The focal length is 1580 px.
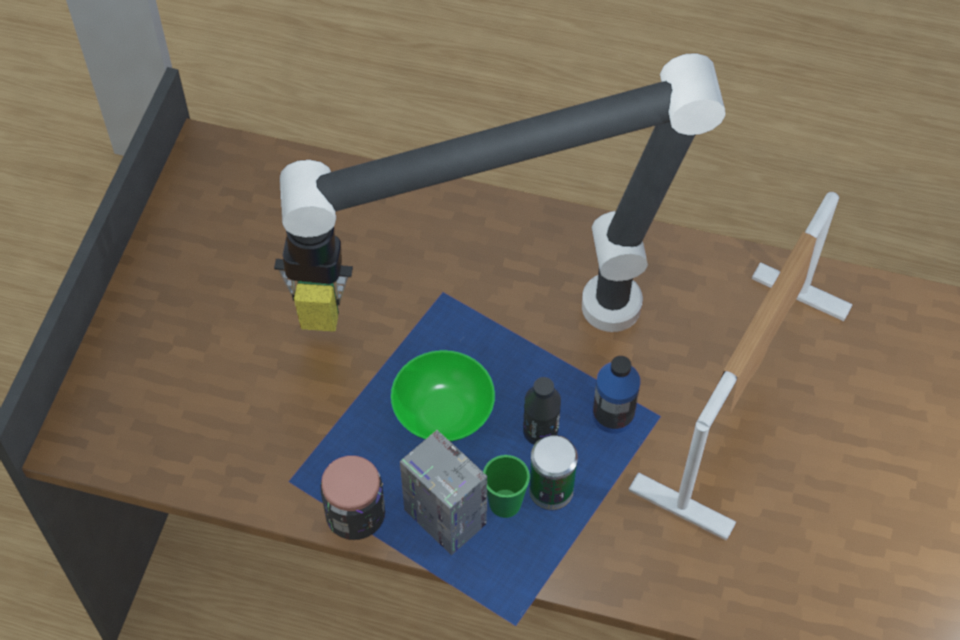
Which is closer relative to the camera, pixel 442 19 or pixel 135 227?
pixel 135 227

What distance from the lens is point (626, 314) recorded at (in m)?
2.473

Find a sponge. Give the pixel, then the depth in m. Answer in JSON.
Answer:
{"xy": [316, 306], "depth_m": 2.382}

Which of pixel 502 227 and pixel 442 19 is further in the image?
pixel 442 19

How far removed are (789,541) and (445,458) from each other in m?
0.530

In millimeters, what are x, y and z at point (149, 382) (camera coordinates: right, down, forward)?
(-513, 97, 2446)

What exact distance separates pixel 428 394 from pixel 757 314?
537mm

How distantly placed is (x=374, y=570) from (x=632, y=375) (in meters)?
0.965

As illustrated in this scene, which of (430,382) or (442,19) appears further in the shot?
(442,19)

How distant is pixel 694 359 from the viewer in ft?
8.104

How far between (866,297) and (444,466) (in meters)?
0.789

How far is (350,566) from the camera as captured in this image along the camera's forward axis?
3073 millimetres

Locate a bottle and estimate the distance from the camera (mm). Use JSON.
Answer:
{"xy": [541, 410], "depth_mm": 2302}

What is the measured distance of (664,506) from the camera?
232.6cm

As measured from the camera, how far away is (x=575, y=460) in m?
2.242

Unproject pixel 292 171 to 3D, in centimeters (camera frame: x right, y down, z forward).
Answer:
(-25.8, -20.4, 216.6)

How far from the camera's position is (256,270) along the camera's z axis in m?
2.557

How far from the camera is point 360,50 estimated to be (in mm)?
3772

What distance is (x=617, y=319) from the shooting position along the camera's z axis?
246.8 centimetres
